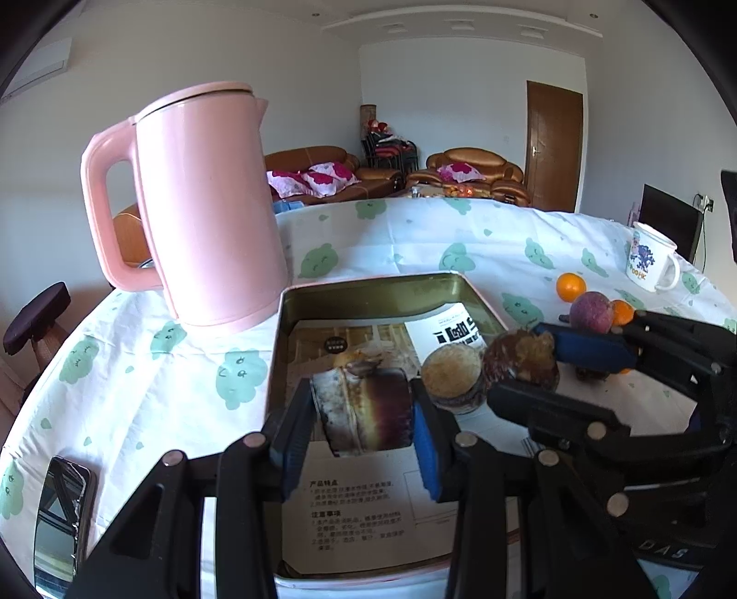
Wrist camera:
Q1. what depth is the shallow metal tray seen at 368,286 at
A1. Along the camera's viewing axis, the shallow metal tray seen at 368,286 is 22.9 centimeters out.

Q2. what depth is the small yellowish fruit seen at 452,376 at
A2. Along the camera's viewing axis, the small yellowish fruit seen at 452,376 is 14.8 centimeters out.

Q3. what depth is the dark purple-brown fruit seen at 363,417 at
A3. Along the camera's viewing axis, the dark purple-brown fruit seen at 363,417 is 9.5 centimeters out.

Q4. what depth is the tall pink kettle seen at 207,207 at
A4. Along the camera's viewing axis, the tall pink kettle seen at 207,207 is 19.5 centimeters out.

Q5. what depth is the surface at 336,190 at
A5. Along the camera's viewing axis, the surface at 336,190 is 250.9 centimeters out.

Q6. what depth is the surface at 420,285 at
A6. Along the camera's viewing axis, the surface at 420,285 is 23.3 centimeters out.

